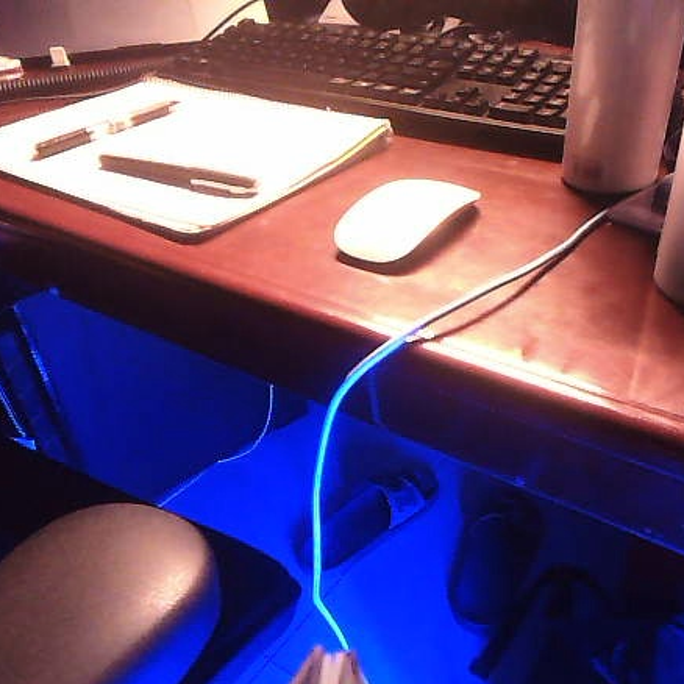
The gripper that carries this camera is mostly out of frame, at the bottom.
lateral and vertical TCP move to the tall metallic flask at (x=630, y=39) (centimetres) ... right by 14.1, up by 4.9
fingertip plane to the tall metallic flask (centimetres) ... 40.6
